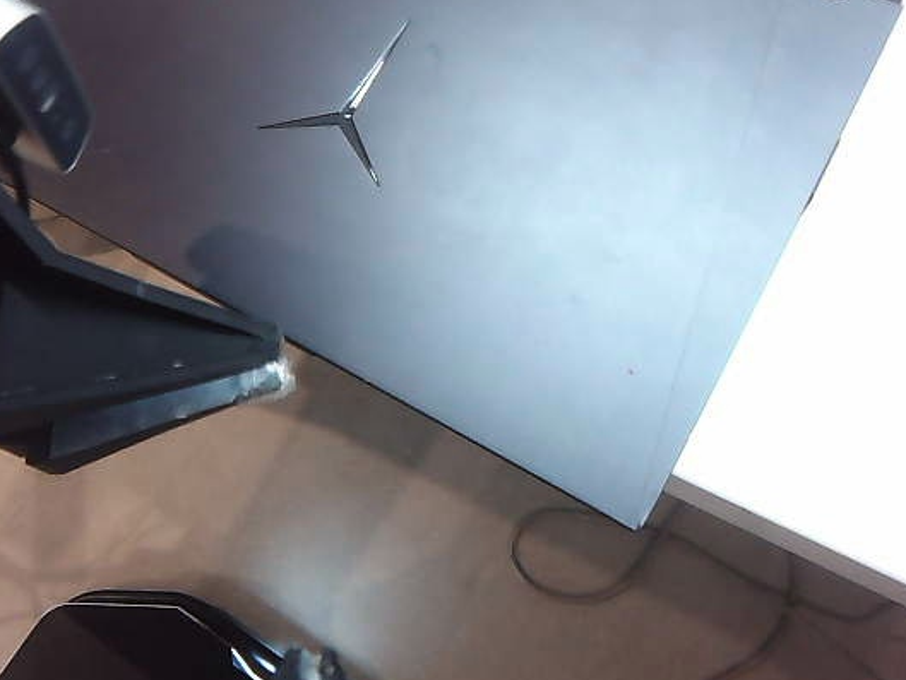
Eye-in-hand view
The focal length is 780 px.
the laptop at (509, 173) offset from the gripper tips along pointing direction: 246 mm.
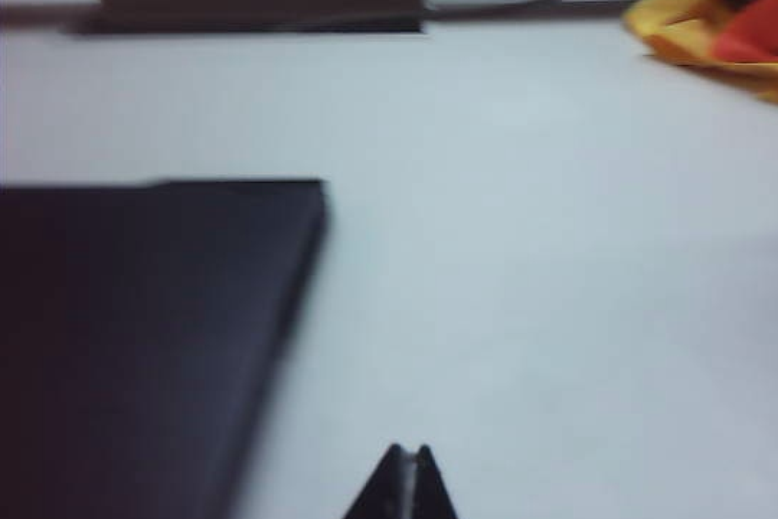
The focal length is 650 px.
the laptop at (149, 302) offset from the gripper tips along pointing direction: 165 mm.
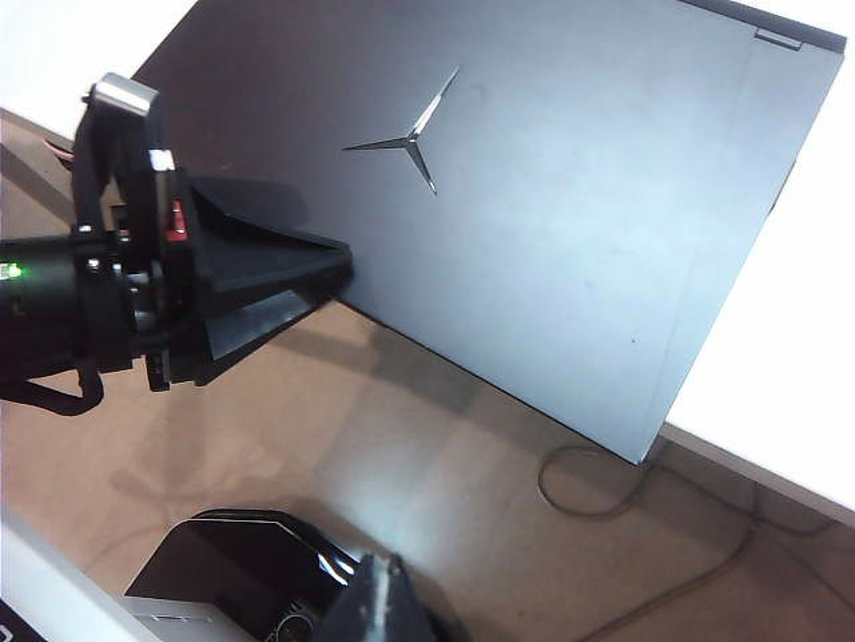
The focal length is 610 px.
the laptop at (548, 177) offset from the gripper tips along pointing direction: 249 mm.
